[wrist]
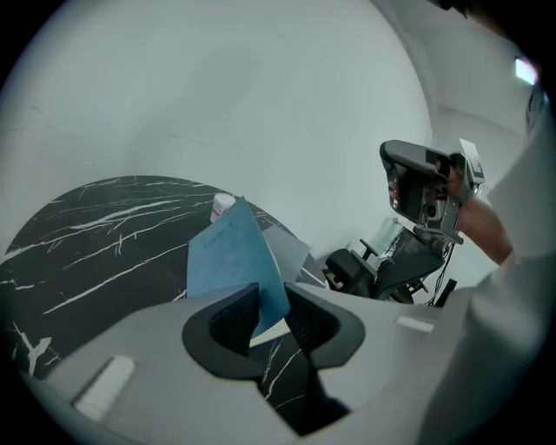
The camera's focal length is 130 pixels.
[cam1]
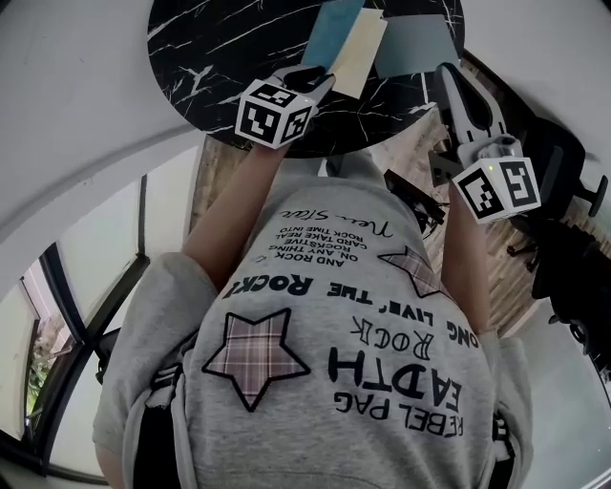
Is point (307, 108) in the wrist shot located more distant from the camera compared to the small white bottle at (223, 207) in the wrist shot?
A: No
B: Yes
B

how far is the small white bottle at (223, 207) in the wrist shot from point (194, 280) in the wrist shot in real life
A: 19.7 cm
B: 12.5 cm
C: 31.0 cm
A

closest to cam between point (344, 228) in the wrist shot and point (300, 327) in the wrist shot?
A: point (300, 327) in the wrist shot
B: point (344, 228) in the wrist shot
A

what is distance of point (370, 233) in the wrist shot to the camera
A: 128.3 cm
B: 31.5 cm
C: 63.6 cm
A

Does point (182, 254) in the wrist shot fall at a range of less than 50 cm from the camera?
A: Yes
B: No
A

